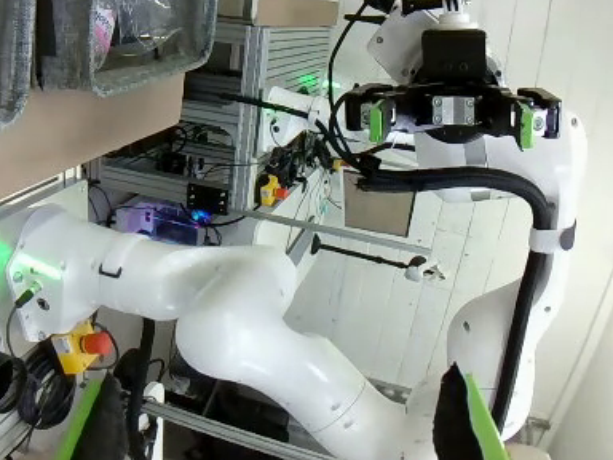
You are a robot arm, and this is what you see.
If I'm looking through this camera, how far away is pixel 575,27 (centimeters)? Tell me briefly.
Looking through the camera, pixel 575,27 is about 295.7 centimeters away.
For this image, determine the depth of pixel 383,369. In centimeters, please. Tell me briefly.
Seen from the camera, pixel 383,369 lies at a depth of 399.2 centimeters.
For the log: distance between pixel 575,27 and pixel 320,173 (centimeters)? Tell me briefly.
Going straight from pixel 575,27 to pixel 320,173 covers 179.2 centimeters.
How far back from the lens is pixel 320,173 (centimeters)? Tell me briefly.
The range from the camera to pixel 320,173 is 257.4 centimeters.
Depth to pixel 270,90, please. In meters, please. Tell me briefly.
The range from the camera to pixel 270,90 is 1.896 meters.
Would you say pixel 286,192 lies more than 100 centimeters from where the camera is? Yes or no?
Yes
